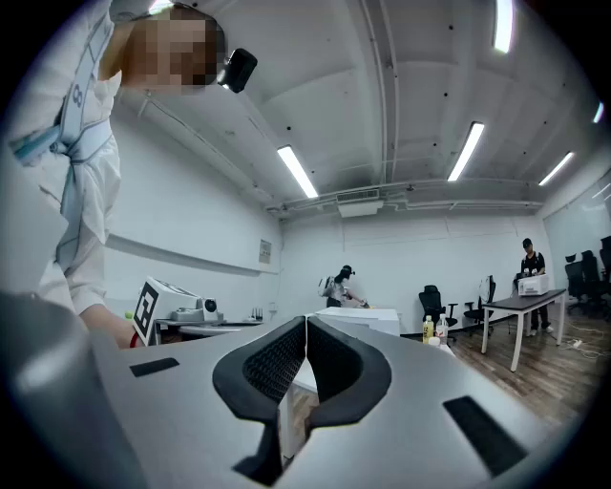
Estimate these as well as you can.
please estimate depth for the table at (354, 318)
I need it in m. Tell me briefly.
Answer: 0.64 m.
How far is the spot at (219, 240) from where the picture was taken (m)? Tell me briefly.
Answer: Somewhere near 2.24 m.
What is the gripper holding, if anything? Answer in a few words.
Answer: Nothing, it's empty.
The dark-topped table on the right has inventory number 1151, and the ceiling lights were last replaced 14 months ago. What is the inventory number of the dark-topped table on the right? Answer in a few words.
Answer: 1151
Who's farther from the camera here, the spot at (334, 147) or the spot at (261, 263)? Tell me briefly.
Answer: The spot at (261, 263), it's more distant.
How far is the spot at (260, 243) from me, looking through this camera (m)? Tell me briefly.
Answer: Approximately 3.18 m.
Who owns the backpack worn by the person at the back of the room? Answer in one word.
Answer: Unknown
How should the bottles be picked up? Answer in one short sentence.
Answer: Grip one gently around its middle and keep it upright so it doesn't spill.
